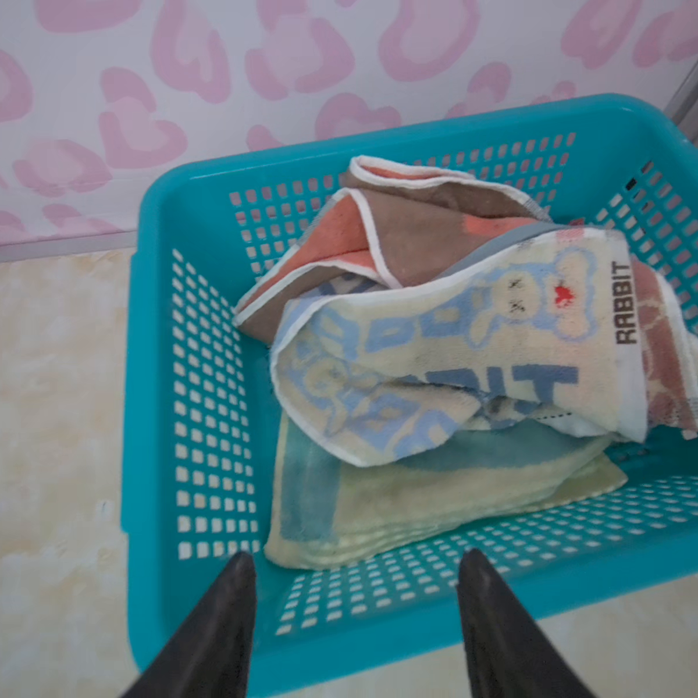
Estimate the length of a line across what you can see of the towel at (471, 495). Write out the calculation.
Physical size ≈ 19.6 cm
Endpoints: (274, 491), (583, 498)
Apparent size = √((583 − 274)² + (498 − 491)²) = 309 px
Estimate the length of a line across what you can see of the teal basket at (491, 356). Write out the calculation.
Physical size ≈ 26.6 cm
Endpoints: (450, 119), (538, 617)
Apparent size = √((538 − 450)² + (617 − 119)²) = 506 px
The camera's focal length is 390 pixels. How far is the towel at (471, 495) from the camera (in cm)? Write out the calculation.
Depth = focal length × physical size / apparent size = 390 × 19.6 / 309 = 24.7 cm
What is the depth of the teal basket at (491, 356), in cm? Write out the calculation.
Depth = focal length × physical size / apparent size = 390 × 26.6 / 506 = 20.5 cm
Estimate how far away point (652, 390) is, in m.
0.212
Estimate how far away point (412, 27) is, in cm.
27.4
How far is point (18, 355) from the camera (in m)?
0.312
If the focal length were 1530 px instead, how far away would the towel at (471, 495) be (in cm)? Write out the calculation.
Depth = focal length × physical size / apparent size = 1530 × 19.6 / 309 = 97.0 cm
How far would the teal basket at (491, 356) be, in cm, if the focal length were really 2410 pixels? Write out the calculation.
Depth = focal length × physical size / apparent size = 2410 × 26.6 / 506 = 126.7 cm
